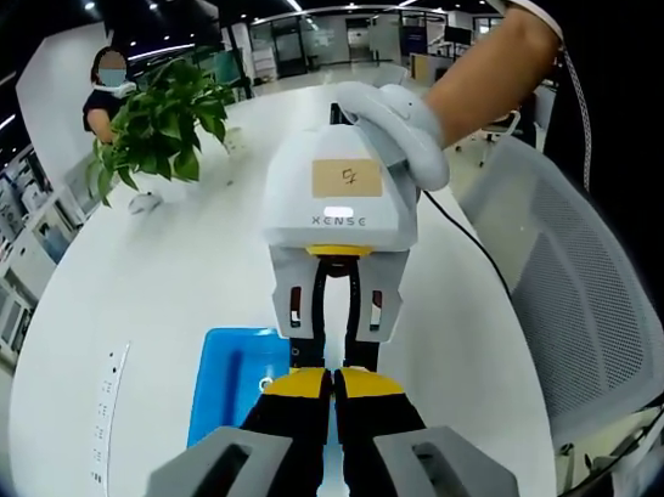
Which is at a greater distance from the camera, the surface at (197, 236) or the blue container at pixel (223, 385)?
the surface at (197, 236)
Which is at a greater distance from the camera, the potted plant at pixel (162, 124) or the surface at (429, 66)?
the surface at (429, 66)
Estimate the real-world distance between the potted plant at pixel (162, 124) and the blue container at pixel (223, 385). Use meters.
roughly 0.455 meters
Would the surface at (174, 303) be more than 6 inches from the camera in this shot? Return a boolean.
true
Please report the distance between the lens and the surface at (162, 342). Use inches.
roughly 11.8 inches
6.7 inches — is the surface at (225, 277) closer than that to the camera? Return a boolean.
false
